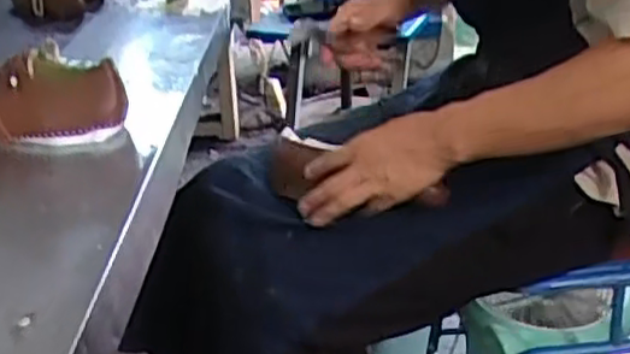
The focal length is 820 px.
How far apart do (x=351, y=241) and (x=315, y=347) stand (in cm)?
13.3

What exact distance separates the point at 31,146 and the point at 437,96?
49.1cm

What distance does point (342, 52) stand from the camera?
3.215 feet

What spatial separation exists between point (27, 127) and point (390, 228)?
0.398 m

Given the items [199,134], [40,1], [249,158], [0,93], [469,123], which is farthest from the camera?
[199,134]

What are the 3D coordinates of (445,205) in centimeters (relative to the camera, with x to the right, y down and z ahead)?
(13.6, 3.0, 86.5)

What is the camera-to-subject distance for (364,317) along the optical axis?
2.971 ft

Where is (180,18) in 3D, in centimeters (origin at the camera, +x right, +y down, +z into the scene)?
(-22.6, -26.5, 137.2)

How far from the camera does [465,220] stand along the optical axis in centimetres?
86.9

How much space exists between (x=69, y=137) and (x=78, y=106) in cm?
3.8

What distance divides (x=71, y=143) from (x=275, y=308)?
0.290 metres

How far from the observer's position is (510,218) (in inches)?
34.47

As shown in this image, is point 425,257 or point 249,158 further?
point 249,158

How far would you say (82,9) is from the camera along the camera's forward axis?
1.577 metres

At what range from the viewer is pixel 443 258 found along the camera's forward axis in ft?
2.876

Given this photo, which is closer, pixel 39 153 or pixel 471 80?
pixel 39 153

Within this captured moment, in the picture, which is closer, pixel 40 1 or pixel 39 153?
pixel 39 153

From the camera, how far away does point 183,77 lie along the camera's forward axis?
141.0 cm

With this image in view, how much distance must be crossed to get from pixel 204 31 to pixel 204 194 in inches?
15.69

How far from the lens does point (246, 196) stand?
0.978 metres

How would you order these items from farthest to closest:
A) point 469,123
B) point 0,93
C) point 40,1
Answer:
1. point 40,1
2. point 0,93
3. point 469,123

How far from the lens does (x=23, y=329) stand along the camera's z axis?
571 millimetres

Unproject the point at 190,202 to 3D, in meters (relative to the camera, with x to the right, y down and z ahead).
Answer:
(-0.153, 0.032, 1.008)
